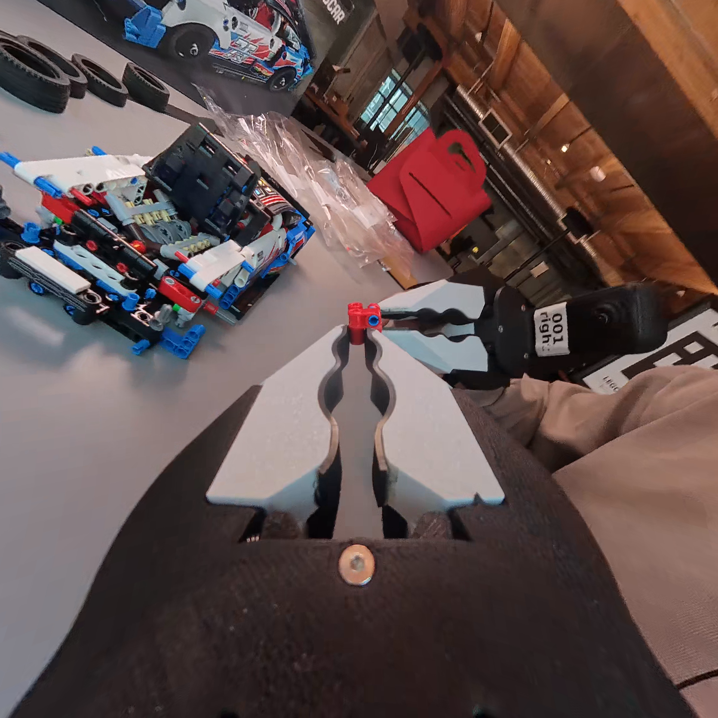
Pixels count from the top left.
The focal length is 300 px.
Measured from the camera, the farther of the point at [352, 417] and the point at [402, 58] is the point at [402, 58].
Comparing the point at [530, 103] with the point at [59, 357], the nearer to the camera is the point at [59, 357].
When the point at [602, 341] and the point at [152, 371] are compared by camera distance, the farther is the point at [602, 341].
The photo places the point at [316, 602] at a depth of 0.046 m.
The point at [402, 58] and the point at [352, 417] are 6.881 m apart.
